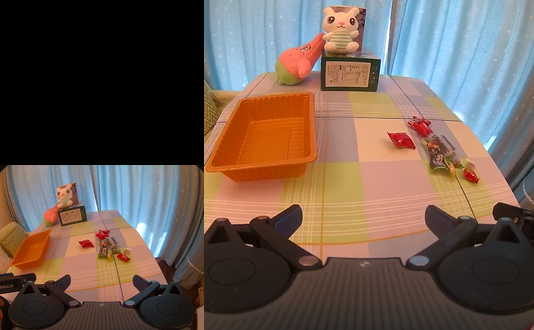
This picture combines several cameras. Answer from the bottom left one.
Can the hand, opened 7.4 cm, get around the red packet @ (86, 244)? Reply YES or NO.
YES
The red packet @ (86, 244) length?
5.6 cm
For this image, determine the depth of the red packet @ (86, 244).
43.8 cm
